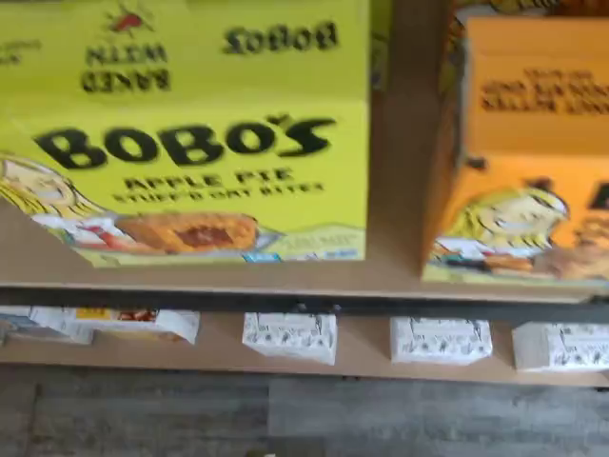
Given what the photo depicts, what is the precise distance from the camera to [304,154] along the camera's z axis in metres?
0.210

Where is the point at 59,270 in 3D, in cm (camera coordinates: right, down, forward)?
(-14.7, 1.8, 33.5)

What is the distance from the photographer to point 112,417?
102.5 centimetres

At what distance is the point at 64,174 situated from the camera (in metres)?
0.220

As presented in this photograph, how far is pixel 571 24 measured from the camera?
18.2cm

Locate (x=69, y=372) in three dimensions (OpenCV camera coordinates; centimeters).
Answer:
(-44.4, 24.4, 105.7)

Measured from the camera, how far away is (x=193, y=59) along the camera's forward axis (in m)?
0.186

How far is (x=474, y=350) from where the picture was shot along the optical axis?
75.3cm

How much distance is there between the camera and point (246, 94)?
18.3 centimetres

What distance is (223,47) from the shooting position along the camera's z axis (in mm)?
186

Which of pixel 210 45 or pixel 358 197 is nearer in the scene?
pixel 210 45

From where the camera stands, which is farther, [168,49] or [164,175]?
[164,175]

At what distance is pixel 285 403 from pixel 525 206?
865 mm

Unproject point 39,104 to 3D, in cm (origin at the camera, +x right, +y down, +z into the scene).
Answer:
(-8.9, -4.4, 18.8)

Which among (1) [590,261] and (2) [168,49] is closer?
(2) [168,49]

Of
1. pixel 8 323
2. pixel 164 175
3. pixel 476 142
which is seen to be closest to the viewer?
pixel 476 142

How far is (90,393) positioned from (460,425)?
0.652m

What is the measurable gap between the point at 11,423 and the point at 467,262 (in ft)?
3.388

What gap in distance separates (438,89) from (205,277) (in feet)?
0.580

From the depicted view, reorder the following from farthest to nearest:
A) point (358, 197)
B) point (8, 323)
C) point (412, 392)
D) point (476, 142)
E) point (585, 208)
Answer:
point (412, 392) > point (8, 323) > point (358, 197) > point (585, 208) > point (476, 142)

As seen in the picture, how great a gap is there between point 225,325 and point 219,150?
809 millimetres

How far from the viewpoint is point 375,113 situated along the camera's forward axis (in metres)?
0.343

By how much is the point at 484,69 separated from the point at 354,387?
87.9 centimetres
